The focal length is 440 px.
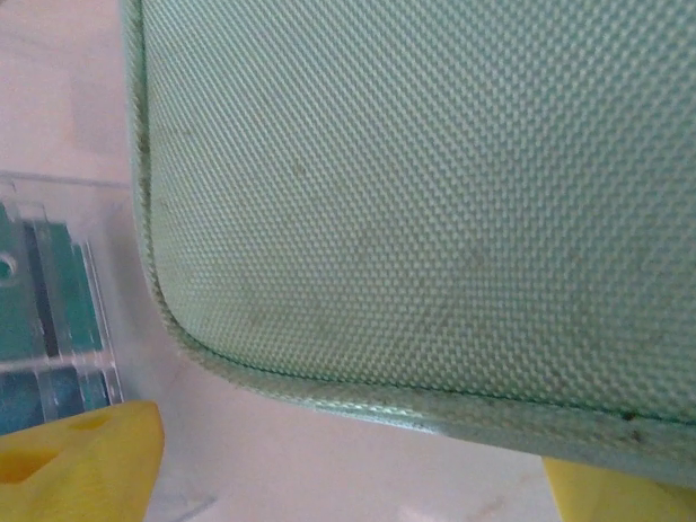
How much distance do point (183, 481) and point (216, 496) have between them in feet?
0.105

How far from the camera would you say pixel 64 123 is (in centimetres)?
34.9

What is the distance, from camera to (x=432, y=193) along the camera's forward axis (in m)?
0.075

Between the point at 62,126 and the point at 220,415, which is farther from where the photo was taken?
the point at 62,126

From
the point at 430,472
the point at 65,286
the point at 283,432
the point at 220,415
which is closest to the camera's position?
the point at 430,472

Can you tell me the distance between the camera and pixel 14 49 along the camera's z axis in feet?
1.331

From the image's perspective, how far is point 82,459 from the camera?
0.223 feet

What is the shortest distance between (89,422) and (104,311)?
0.274m

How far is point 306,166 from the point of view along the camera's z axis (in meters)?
0.087

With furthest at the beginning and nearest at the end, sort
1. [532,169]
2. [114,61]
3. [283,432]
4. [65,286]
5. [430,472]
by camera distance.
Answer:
[114,61], [65,286], [283,432], [430,472], [532,169]

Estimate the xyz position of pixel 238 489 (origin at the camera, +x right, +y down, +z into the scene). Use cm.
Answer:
(-6.0, 12.5, 23.9)

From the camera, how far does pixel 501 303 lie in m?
0.069

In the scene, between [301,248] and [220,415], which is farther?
[220,415]

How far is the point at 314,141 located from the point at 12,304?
8.45 inches

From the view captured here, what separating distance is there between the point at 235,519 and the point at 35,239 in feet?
0.641

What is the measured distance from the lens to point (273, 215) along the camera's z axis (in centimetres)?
9.0

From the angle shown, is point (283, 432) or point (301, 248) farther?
point (283, 432)

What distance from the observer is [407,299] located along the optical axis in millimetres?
77

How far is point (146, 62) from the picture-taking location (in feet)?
0.345

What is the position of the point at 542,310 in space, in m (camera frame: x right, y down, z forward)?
(0.029, 0.007, 0.067)

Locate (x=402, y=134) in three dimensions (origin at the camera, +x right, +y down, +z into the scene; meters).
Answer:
(0.009, -0.022, 0.078)

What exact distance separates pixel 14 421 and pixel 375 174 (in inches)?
8.58
